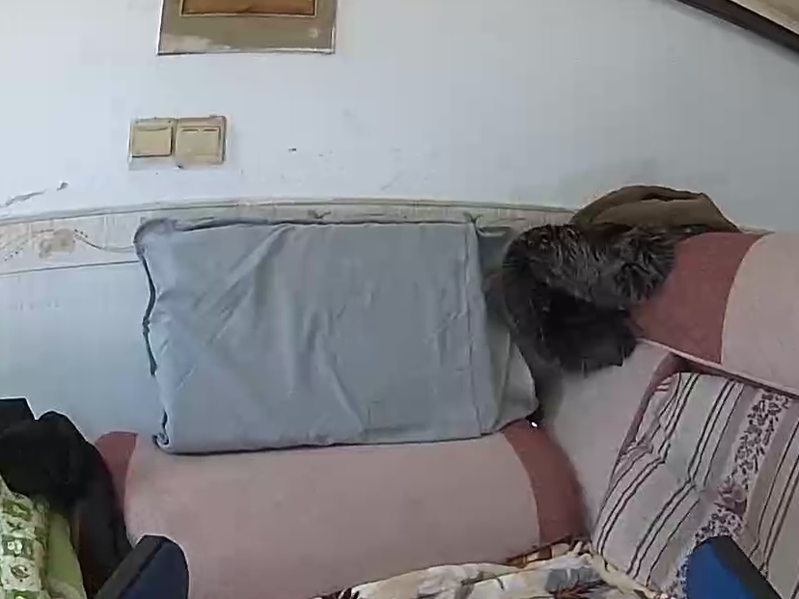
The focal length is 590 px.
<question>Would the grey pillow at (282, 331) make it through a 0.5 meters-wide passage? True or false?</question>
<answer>True</answer>
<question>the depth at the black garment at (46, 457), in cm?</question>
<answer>69.6 centimeters</answer>
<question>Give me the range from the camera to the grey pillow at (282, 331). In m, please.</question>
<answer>0.910 meters</answer>
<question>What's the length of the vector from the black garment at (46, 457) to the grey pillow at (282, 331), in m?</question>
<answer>0.415 meters</answer>
